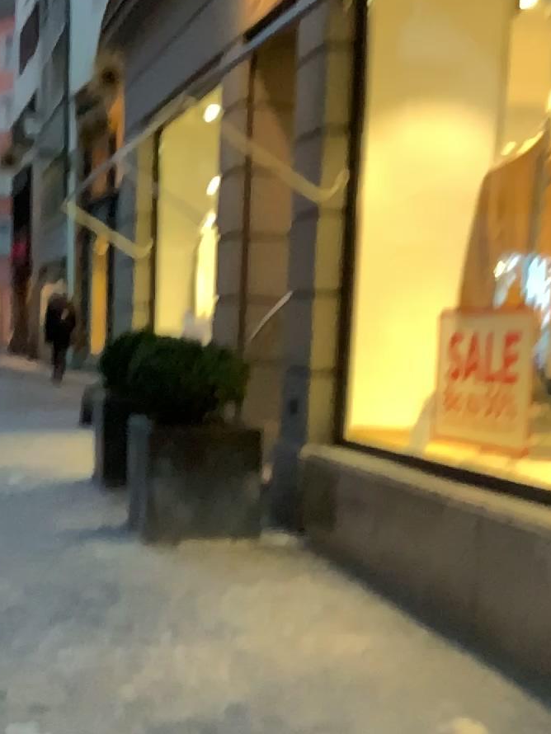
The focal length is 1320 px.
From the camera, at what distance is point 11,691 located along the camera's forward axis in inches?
159

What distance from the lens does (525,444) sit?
4.86 meters

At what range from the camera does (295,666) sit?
445cm

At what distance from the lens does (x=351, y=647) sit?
472 centimetres
